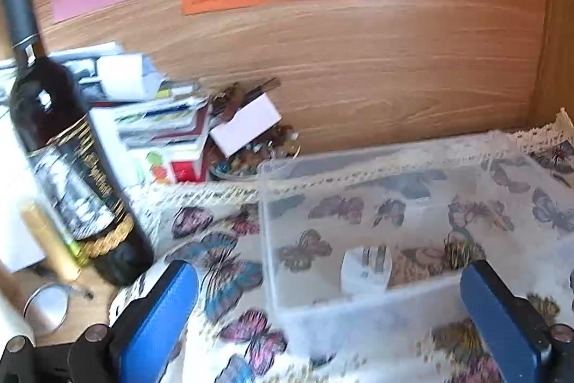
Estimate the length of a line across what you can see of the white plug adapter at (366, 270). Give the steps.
Actual size ≈ 3.9 cm
Edge pixels: (340, 273), (392, 269)
Size in pixels = sqrt((392 - 340)^2 + (273 - 269)^2) = 52 px
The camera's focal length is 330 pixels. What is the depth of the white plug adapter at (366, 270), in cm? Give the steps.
Distance = focal length * actual size / size in pixels = 330 * 3.9 / 52 = 24.8 cm
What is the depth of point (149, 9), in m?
0.301
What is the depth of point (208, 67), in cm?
35.9
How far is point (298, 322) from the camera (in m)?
0.172
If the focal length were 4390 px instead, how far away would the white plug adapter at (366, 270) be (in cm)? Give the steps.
Distance = focal length * actual size / size in pixels = 4390 * 3.9 / 52 = 329.2 cm
